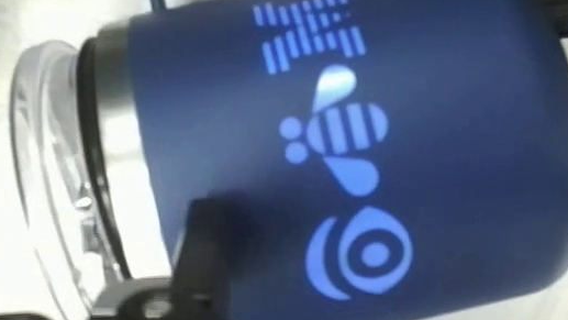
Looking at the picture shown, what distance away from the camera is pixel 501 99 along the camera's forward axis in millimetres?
159

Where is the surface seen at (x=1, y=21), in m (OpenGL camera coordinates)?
(-0.082, 0.040, -0.235)

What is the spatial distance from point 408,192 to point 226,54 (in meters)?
0.046

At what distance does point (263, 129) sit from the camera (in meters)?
0.158

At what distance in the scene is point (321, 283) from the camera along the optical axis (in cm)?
16.5

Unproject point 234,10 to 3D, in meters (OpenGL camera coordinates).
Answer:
(-0.010, 0.032, -0.172)

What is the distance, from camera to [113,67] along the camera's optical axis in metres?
0.165

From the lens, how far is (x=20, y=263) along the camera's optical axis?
0.833 ft

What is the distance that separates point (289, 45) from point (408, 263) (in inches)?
1.99

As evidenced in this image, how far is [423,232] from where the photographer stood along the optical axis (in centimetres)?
16.2

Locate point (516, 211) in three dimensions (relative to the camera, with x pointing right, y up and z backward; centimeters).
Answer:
(4.7, -1.0, -16.2)

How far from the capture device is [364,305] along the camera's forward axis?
0.554ft

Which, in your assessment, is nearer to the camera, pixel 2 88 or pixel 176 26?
pixel 176 26

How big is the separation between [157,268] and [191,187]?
1.8 cm

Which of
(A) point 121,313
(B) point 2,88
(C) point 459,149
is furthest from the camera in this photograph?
(B) point 2,88

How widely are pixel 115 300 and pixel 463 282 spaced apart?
0.261 feet

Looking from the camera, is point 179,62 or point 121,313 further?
point 179,62

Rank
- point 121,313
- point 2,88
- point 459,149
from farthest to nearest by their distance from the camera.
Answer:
point 2,88 > point 459,149 > point 121,313

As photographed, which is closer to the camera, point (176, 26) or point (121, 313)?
point (121, 313)

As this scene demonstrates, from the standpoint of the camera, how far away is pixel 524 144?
6.28 inches

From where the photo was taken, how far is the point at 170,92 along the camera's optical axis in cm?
16.1
